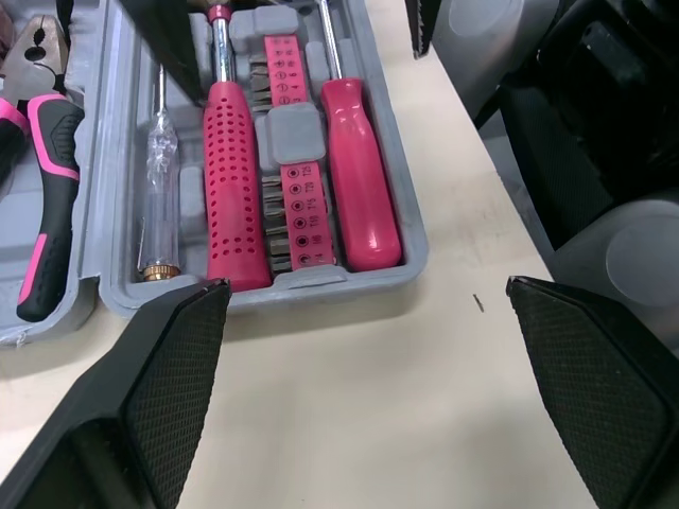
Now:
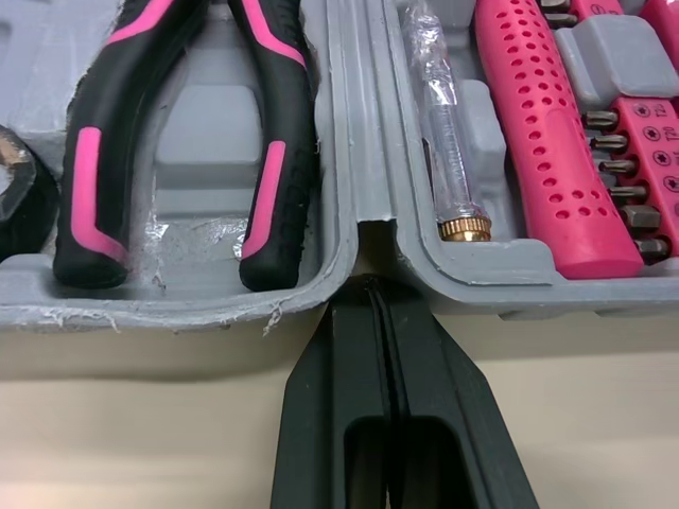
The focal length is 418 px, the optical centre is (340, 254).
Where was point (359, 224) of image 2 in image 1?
[80, 280]
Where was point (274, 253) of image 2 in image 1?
[34, 302]
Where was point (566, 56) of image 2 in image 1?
[258, 138]
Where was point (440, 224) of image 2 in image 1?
[141, 271]
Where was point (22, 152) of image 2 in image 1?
out of view
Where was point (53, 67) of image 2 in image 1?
out of view
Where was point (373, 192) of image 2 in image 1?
[95, 258]
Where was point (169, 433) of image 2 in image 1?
out of view
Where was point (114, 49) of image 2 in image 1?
out of view
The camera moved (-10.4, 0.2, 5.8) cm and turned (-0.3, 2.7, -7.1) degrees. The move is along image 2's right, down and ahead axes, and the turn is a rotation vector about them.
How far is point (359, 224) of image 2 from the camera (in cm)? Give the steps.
In image 1: (80, 280)
Lens distortion: small
With the camera's turn undone = (80, 280) rotated by (0.3, -2.7, 7.1) degrees = (51, 244)
Shift in x = 51 − 359 = -308 px
Pixels from centre = 51 − 340 = -289 px
Depth = (focal length × move right − pixels from centre × move ahead) / shift = (418 × (-10.4) − (-289) × 5.8) / (-308) = (-4347.2 − (-1676.2)) / (-308) = -2671 / (-308) = 8.7 cm
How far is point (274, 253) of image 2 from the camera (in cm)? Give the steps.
In image 1: (34, 302)
Lens distortion: small
With the camera's turn undone = (34, 302) rotated by (0.3, -2.7, 7.1) degrees = (-1, 261)
Shift in x = -1 − 274 = -275 px
Pixels from centre = -1 − 340 = -341 px
Depth = (focal length × move right − pixels from centre × move ahead) / shift = (418 × (-10.4) − (-341) × 5.8) / (-275) = (-4347.2 − (-1977.8)) / (-275) = -2369.4 / (-275) = 8.6 cm
